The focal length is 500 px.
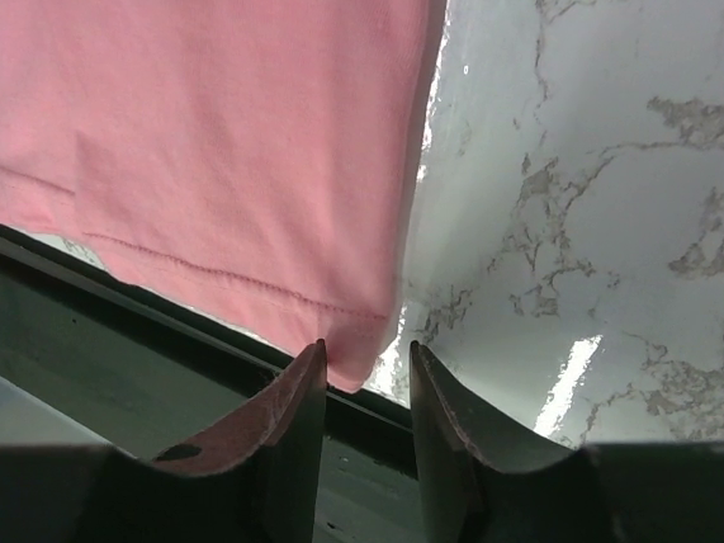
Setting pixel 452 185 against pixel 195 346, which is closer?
pixel 452 185

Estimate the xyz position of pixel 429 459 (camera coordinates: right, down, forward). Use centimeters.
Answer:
(1.3, 3.7, 9.6)

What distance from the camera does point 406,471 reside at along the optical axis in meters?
0.189

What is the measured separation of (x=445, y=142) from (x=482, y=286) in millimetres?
39

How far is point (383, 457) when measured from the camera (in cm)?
19.3

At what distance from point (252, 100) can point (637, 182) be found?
0.091 m

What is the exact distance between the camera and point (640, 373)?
0.120m

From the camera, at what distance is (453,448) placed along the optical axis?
0.241 feet

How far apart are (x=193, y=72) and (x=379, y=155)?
0.183 feet

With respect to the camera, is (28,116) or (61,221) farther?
(61,221)

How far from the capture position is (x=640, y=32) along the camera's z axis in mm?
86

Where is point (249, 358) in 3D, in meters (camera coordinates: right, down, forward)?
(-0.048, 0.037, 0.211)

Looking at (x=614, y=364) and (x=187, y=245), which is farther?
(x=187, y=245)

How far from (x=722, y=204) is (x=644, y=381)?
4.9cm

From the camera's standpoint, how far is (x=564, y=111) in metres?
0.098

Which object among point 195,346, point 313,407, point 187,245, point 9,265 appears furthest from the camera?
point 9,265

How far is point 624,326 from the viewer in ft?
0.380

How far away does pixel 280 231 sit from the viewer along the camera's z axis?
144 millimetres

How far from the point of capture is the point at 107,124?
15.7 centimetres

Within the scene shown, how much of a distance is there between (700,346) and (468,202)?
0.204ft

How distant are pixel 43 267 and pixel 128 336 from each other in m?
0.061

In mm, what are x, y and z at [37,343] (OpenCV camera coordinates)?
(-192, 42, 294)

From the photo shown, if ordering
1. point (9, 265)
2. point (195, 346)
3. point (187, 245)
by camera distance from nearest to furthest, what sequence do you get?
1. point (187, 245)
2. point (195, 346)
3. point (9, 265)
